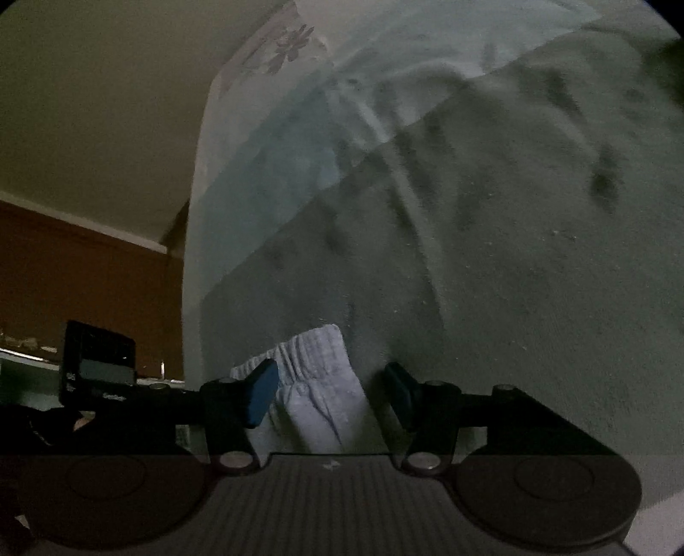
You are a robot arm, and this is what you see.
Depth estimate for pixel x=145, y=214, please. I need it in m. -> about 1.683 metres
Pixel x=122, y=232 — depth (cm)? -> about 174.6 centimetres
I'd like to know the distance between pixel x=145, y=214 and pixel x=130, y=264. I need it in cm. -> about 35.7 centimetres
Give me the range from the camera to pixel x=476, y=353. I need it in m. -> about 0.134 metres
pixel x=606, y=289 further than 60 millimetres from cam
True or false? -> true
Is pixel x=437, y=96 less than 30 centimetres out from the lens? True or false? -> true
